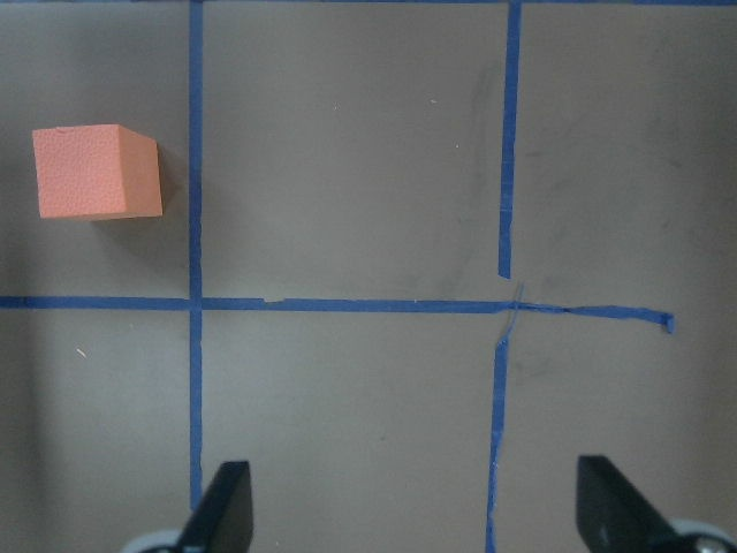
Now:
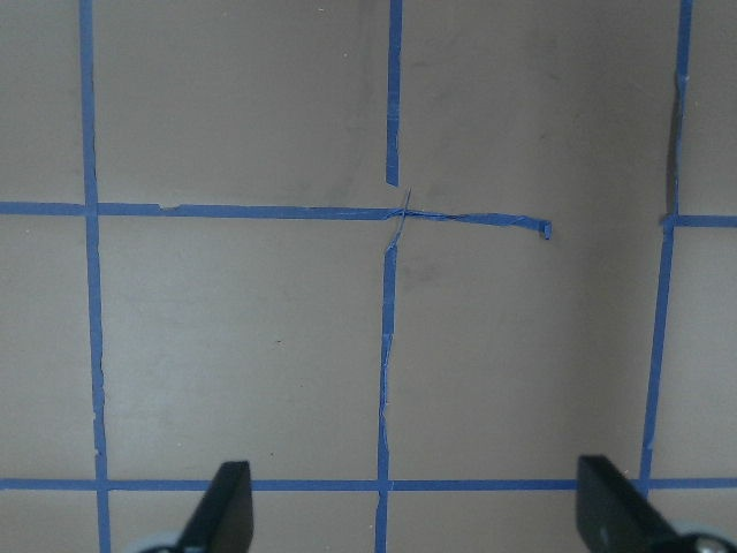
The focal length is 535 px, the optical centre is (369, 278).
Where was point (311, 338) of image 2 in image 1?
[417, 435]
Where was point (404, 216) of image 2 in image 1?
[517, 309]
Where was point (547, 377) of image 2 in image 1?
[668, 478]
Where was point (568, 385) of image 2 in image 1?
[691, 487]
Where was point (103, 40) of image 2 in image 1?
[211, 135]
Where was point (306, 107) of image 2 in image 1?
[416, 199]
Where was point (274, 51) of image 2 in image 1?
[384, 143]
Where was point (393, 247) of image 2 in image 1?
[504, 341]
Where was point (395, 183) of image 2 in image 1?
[507, 276]
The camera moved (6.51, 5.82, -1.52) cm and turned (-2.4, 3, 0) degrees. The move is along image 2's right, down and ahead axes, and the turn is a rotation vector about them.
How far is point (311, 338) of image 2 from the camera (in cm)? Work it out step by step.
In image 1: (417, 435)
Lens distortion: small
Without the rotation = (417, 435) rotated by (2.4, -3, 0) degrees = (388, 410)
Shift in x = 388 - 311 = 77 px
Pixels from centre = 388 - 369 = 19 px
Depth = (focal length * move right - pixels from centre * move ahead) / shift = (535 * 6.51 - 19 * (-1.52)) / 77 = (3482.85 - (-28.88)) / 77 = 3511.73 / 77 = 45.6 cm
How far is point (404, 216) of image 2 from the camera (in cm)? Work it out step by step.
In image 1: (517, 309)
Lens distortion: small
Without the rotation = (517, 309) rotated by (2.4, -3, 0) degrees = (487, 286)
Shift in x = 487 - 404 = 83 px
Pixels from centre = 487 - 369 = 118 px
Depth = (focal length * move right - pixels from centre * move ahead) / shift = (535 * 6.51 - 118 * (-1.52)) / 83 = (3482.85 - (-179.36)) / 83 = 3662.21 / 83 = 44.1 cm
